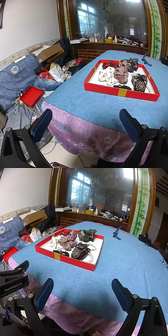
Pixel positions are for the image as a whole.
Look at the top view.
**Question:** What distance is the beaded brooch seen at [140, 82] from the camera at?
a: 11.0 cm
b: 21.0 cm
c: 39.9 cm
**Answer:** b

**Question:** So how far away from us is the white dotted scrunchie seen at [107, 76] in this picture?
a: 40.7 cm
b: 17.2 cm
c: 26.5 cm
**Answer:** c

**Question:** depth from camera for the red lid seen at [32, 96]
a: 46.9 cm
b: 75.8 cm
**Answer:** b

**Question:** Range to the red checked scrunchie seen at [121, 73]?
a: 49.9 cm
b: 24.8 cm
c: 12.3 cm
**Answer:** b

**Question:** How far does the camera sit from the pink flowered cloth seen at [81, 135]?
a: 15.3 cm
b: 10.9 cm
**Answer:** a

**Question:** How much distance separates the camera from the point at [66, 24]?
a: 119.4 cm
b: 188.6 cm
c: 75.6 cm
**Answer:** a

